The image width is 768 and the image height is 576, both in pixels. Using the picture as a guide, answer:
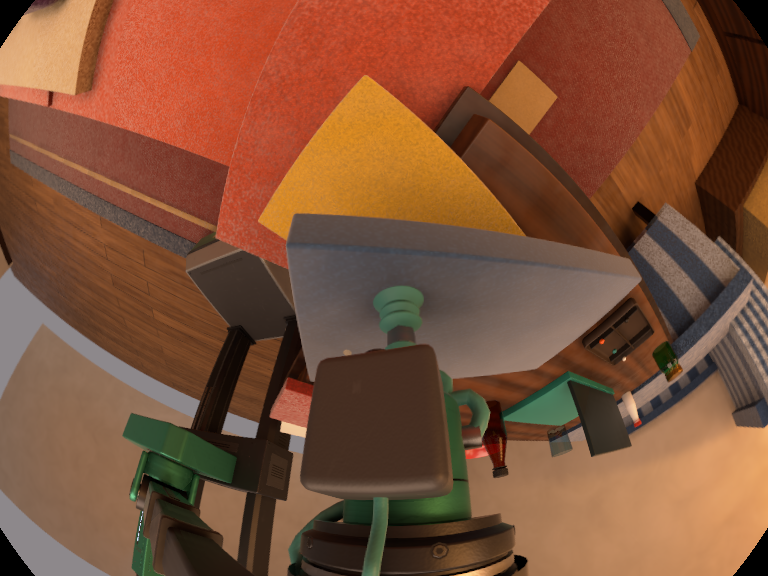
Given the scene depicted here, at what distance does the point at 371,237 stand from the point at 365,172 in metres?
0.12

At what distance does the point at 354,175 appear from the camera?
20.5 centimetres

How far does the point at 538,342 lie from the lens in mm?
200

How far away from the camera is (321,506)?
3.13 m

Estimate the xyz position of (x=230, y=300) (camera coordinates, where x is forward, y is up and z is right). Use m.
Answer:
(1.042, -0.054, -0.658)

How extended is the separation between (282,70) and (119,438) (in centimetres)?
472.5

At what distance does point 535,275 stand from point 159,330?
2.43 meters

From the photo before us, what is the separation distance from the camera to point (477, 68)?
0.20m

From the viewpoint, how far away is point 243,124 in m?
0.23

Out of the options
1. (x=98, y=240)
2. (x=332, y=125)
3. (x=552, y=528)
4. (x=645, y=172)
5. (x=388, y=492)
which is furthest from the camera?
(x=552, y=528)

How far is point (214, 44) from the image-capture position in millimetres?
289

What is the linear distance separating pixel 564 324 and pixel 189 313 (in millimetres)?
1941

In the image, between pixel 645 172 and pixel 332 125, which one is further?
pixel 645 172

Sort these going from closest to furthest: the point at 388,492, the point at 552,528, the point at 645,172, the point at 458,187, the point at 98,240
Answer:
the point at 388,492 < the point at 458,187 < the point at 645,172 < the point at 98,240 < the point at 552,528

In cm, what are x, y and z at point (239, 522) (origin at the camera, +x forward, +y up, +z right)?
(236.9, -320.9, -197.7)

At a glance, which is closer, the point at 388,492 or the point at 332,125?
the point at 388,492

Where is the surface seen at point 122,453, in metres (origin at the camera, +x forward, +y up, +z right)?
(2.003, -2.296, -3.628)

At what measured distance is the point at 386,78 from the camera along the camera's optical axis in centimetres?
21.1

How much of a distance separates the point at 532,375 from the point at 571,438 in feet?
2.48

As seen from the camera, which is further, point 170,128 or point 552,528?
point 552,528

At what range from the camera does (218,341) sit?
1668mm

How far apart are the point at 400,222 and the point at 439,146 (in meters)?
0.11

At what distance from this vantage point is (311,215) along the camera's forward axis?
0.367 feet
